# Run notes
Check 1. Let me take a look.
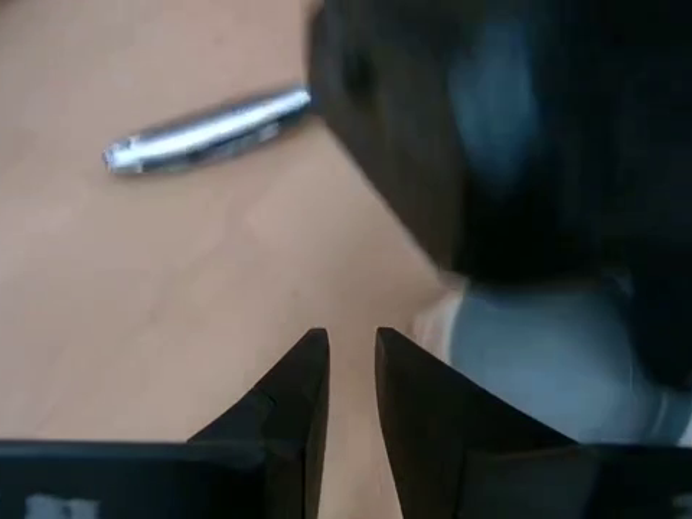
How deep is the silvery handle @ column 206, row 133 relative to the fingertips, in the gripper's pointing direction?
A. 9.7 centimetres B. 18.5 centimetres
A
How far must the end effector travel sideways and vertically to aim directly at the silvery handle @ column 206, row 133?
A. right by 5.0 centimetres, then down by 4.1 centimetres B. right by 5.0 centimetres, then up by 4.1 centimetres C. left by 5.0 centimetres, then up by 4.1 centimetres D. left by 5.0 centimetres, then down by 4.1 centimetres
C
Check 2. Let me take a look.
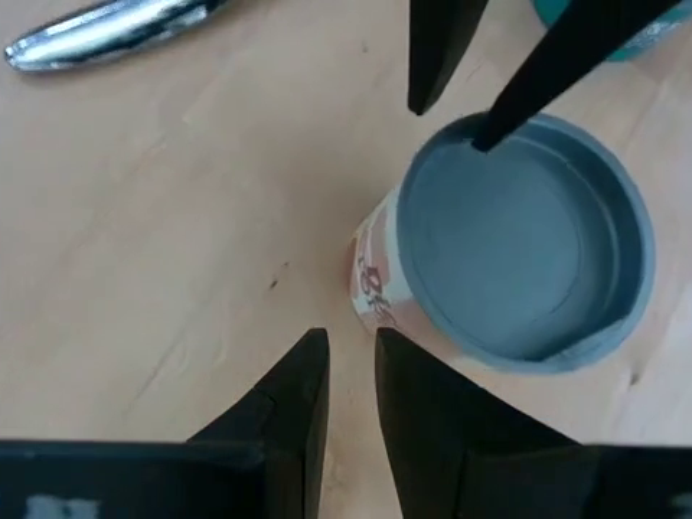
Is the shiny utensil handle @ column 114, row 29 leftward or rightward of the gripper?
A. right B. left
B
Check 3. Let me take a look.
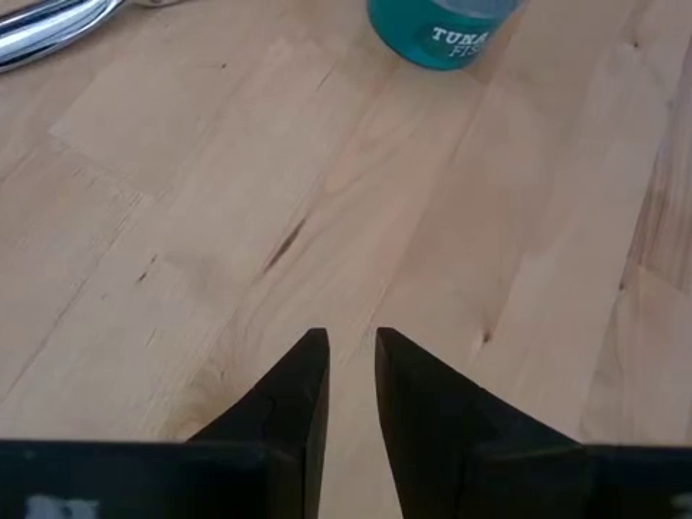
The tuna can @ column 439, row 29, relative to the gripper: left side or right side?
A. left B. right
B
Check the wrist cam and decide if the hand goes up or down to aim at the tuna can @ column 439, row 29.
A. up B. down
A
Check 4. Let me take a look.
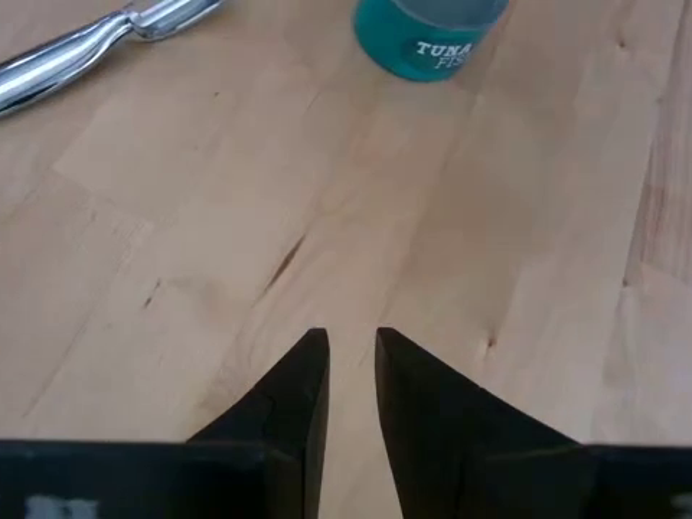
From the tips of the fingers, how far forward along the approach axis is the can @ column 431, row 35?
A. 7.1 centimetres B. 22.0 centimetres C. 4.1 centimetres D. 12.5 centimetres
D
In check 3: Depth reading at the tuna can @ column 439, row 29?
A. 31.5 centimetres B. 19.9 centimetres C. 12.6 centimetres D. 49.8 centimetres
B
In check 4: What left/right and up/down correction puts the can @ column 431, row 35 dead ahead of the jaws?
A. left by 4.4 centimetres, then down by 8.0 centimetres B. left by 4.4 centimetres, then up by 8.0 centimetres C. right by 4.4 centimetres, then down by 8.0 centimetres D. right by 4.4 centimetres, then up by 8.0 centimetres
D
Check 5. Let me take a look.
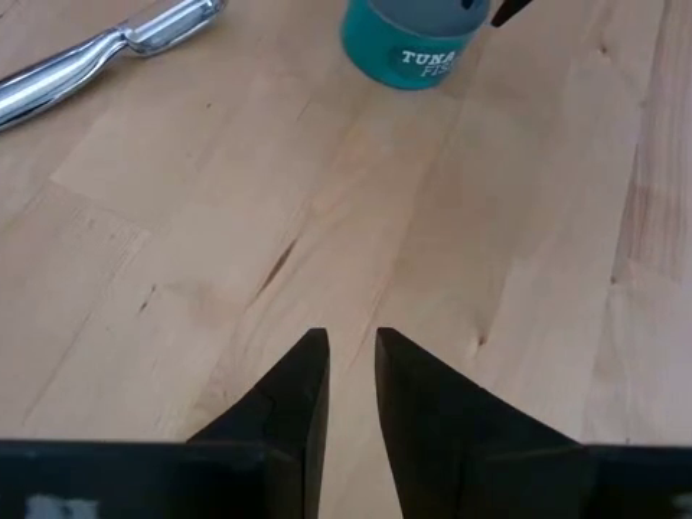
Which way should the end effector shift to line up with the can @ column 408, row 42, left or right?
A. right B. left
A
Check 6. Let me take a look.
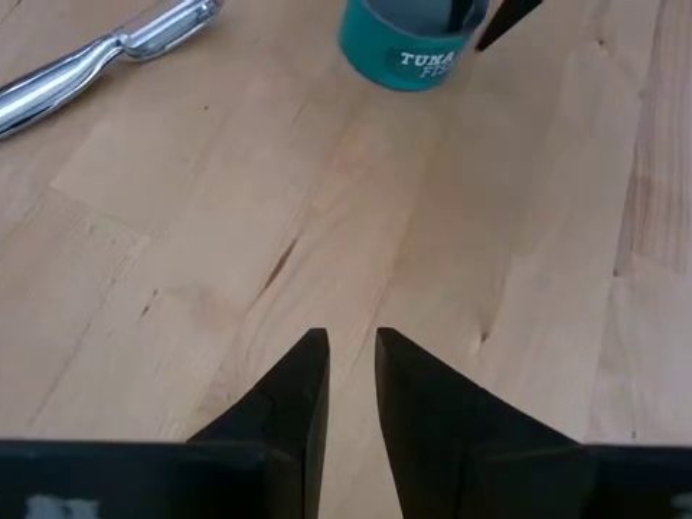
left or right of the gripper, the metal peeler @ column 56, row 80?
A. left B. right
A
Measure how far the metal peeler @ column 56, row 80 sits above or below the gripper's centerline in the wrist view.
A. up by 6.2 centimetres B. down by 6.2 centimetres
A
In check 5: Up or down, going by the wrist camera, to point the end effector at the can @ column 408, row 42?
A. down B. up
B
